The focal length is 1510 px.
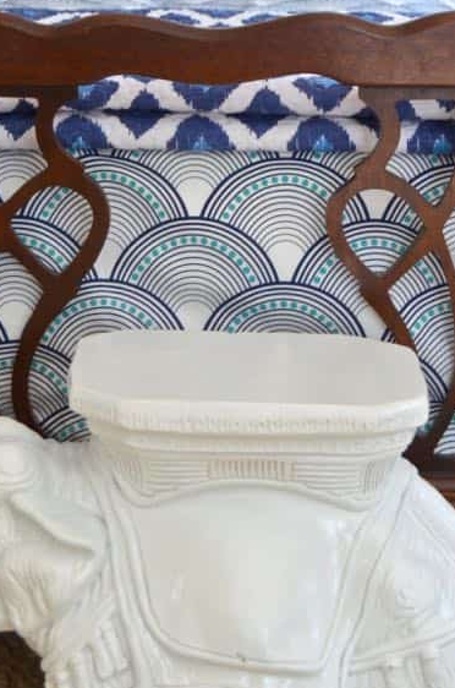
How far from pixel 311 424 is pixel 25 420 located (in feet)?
1.15

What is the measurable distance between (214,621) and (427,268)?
0.39m

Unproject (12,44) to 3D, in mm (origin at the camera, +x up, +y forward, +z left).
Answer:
(247, 1244, 177)

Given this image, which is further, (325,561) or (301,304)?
(301,304)

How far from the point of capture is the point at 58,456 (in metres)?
1.18

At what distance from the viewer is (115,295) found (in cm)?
133

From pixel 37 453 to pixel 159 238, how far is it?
0.25 m

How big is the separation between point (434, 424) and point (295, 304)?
164mm

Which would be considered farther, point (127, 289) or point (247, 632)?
point (127, 289)

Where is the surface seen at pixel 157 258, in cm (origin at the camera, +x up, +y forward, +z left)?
(7, 132, 6)

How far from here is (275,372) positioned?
45.6 inches

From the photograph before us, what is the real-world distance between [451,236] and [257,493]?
0.33 meters

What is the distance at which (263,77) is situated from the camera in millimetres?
1260

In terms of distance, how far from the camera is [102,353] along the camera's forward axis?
3.88 ft

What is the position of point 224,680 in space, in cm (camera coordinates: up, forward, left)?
(-25, 112, 0)

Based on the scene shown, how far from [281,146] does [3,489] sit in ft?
1.29

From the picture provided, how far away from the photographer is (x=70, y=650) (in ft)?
3.72

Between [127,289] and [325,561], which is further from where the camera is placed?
[127,289]

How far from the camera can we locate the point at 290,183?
131 cm

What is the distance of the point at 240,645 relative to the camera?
111cm

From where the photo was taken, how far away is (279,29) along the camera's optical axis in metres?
1.25
